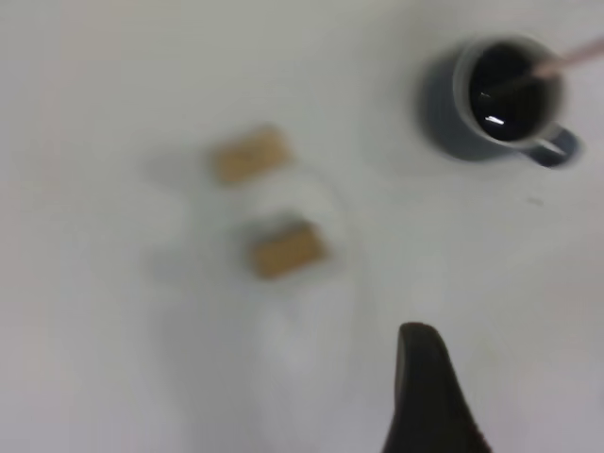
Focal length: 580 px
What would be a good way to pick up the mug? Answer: By its handle, keeping it level
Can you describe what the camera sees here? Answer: Two small brown blocks sit on a pale, shiny surface, and a dark mug with a pinkish stick poking out of it stands near the top right. A dark gripper finger reaches in from the bottom edge, and the picture is rather blurry.
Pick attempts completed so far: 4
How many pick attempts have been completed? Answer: 4 pick attempts
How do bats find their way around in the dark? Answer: Many bats make high-pitched calls and listen for the echoes.
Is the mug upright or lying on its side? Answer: The mug is standing upright.
How far would I have to move to get from the cup near (444,113) to the point at (75,31) in a straight line in inches? Answer: 12.4 inches
